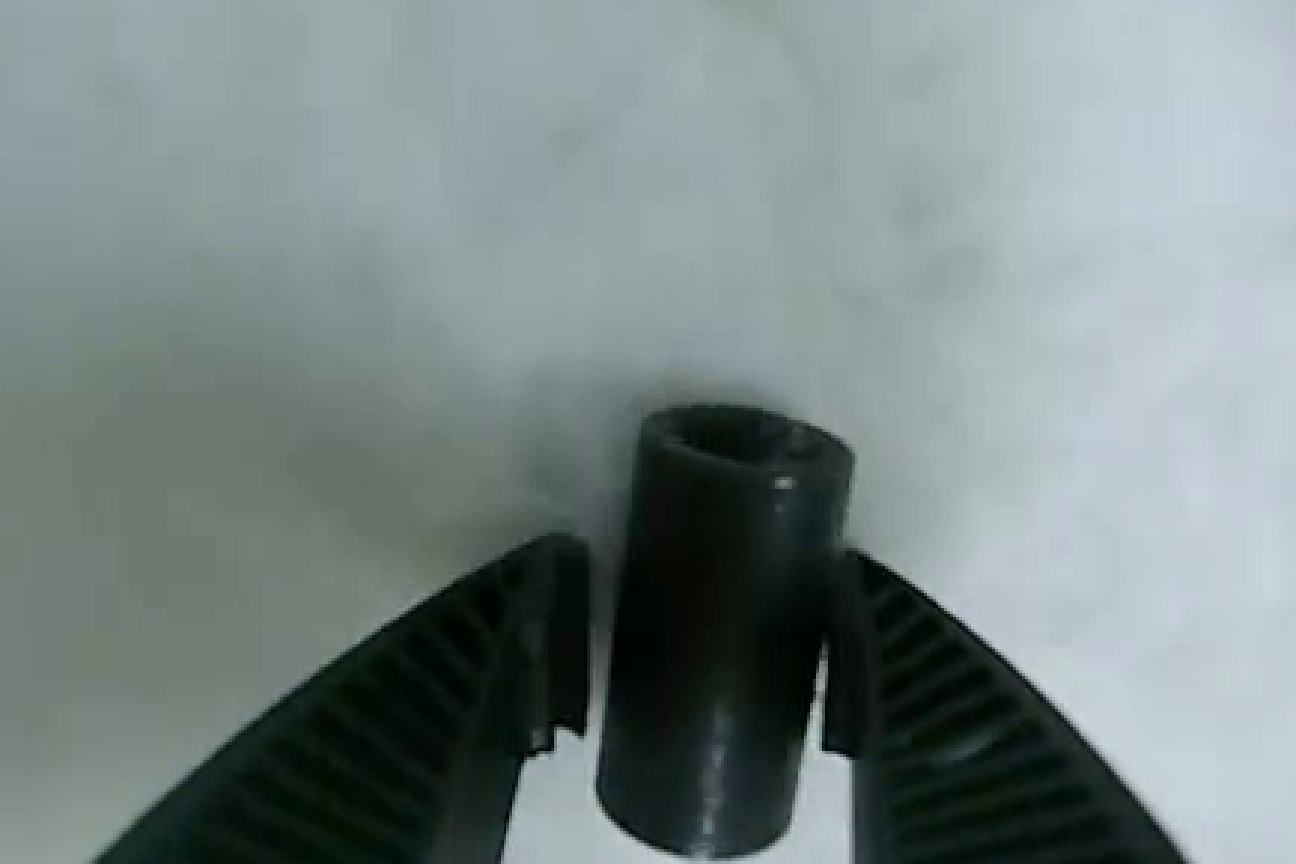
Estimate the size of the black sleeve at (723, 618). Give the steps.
Real span: about 4.1 cm
Opposite edges: (693, 857), (751, 408)
Apparent span = sqrt((751 - 693)^2 + (857 - 408)^2) = 453 px
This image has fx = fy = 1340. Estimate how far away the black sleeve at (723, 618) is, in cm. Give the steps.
Distance from the camera = focal length * real span / apparent span = 1340 * 4.1 / 453 = 12.1 cm
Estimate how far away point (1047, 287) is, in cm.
11.3
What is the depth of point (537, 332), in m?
0.11
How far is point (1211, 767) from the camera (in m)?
0.12
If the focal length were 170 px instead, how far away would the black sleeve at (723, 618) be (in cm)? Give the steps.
Distance from the camera = focal length * real span / apparent span = 170 * 4.1 / 453 = 1.5 cm
